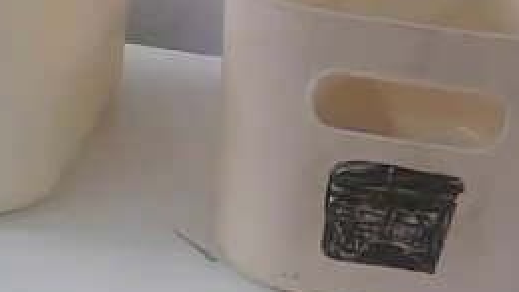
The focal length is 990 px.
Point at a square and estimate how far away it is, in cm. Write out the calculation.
Pixel: (393, 218)
Opposite edges: (324, 207), (452, 225)
Size in pixels = √((452 - 324)² + (225 - 207)²) = 129 px
Real size ≈ 5.1 cm
Depth = focal length × real size / size in pixels = 990 × 5.1 / 129 = 39.1 cm
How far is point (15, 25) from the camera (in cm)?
42.0
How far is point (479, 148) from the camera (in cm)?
37.9
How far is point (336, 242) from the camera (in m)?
0.416
